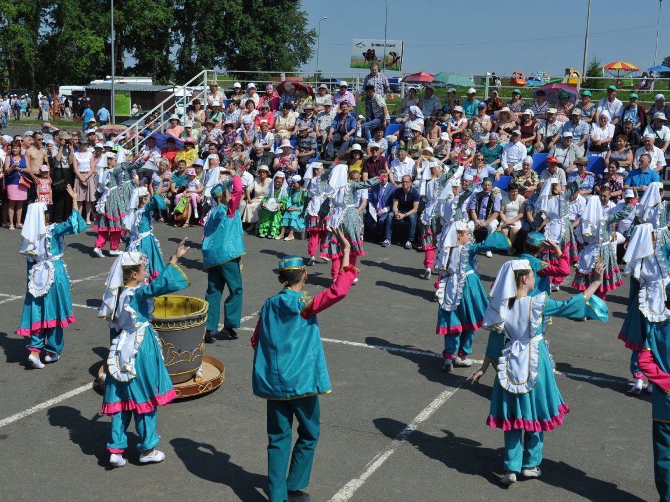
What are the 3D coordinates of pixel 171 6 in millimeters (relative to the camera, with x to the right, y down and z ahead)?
(-10986, -16458, 50755)

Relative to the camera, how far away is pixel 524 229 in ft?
49.0

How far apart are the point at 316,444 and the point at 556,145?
11965 millimetres

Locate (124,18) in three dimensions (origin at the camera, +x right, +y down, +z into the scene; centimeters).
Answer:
(-1370, -1510, 4896)

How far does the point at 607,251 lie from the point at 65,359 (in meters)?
7.75

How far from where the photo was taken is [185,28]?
52.0m

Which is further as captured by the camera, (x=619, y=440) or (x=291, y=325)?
(x=619, y=440)

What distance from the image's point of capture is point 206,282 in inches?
490

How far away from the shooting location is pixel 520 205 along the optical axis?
1507cm

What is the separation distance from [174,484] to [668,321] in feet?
12.7

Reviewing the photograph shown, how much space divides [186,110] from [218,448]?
1996cm

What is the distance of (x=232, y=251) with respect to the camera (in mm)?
9206

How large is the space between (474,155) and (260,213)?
187 inches

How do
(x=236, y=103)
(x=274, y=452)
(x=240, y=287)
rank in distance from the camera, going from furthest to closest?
1. (x=236, y=103)
2. (x=240, y=287)
3. (x=274, y=452)

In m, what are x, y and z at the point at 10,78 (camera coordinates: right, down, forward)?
(-22.46, -11.97, 51.96)

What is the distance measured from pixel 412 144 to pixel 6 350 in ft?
34.8

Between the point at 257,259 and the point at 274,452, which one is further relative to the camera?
the point at 257,259

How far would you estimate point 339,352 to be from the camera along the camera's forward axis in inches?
354

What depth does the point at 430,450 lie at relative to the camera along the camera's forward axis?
21.2 feet

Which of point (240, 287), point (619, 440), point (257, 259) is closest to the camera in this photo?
point (619, 440)

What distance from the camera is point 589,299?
19.0 ft

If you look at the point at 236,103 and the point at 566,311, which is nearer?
the point at 566,311

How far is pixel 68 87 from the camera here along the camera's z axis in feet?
161
